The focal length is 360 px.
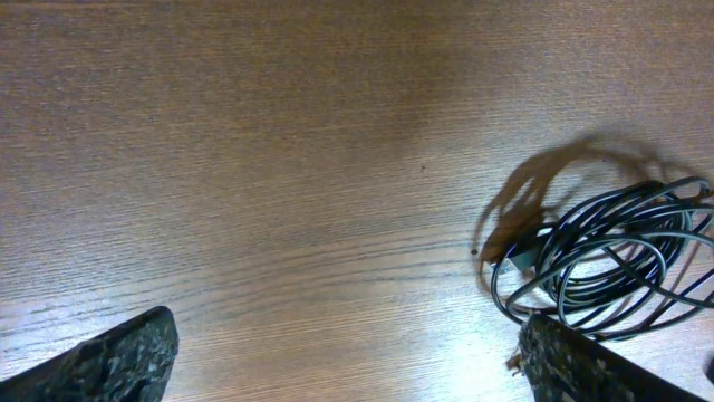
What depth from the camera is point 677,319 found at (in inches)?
10.65

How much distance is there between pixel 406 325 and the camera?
242 millimetres

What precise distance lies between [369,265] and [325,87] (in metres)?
0.11

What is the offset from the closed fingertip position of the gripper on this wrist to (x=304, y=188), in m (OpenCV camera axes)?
(-0.029, -0.041, 0.102)

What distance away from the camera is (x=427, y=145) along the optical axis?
20.1 cm

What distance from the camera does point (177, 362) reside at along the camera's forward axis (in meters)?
0.22

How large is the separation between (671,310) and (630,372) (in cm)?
29.5

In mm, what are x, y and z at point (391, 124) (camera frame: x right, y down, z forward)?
(17, -41, 193)

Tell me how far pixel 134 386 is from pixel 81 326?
16.9cm

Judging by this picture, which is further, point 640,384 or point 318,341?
point 318,341

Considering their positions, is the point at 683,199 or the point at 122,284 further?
the point at 683,199

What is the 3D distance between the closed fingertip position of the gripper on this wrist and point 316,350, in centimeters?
15.8

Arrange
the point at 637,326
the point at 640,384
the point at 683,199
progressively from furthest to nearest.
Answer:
1. the point at 637,326
2. the point at 683,199
3. the point at 640,384

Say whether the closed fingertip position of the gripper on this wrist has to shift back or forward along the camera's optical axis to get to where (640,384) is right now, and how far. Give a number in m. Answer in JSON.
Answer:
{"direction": "back", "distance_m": 0.034}

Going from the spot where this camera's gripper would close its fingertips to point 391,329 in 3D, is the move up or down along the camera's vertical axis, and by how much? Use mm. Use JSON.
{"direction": "down", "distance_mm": 52}

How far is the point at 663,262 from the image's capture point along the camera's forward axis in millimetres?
228

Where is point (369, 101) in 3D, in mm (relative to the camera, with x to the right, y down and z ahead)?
(6, -52, 187)

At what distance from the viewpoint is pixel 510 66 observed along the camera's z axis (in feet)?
0.63

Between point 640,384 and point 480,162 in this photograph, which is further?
point 480,162

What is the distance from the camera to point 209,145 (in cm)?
18.2

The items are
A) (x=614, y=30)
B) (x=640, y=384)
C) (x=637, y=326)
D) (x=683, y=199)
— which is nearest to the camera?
(x=640, y=384)

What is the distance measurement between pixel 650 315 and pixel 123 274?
368mm

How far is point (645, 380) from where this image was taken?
2.46 inches

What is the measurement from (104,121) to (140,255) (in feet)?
0.24

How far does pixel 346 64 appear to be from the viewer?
17.9cm

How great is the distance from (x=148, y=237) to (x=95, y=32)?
0.10 m

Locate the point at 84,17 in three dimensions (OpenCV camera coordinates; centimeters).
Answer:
(-11.9, -8.0, 15.5)
